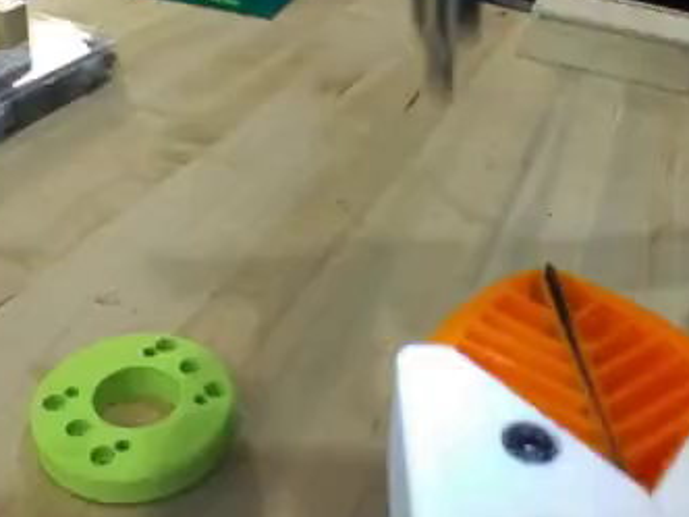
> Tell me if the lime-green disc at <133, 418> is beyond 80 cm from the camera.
Nope.
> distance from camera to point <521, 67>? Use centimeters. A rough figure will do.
Around 76 cm.
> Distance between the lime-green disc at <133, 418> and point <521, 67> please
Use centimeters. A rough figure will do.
Around 57 cm.
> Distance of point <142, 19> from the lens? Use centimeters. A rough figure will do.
Around 76 cm.
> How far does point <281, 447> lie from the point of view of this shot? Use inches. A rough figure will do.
Around 14 in.
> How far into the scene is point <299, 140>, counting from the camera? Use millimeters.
Around 590 mm.
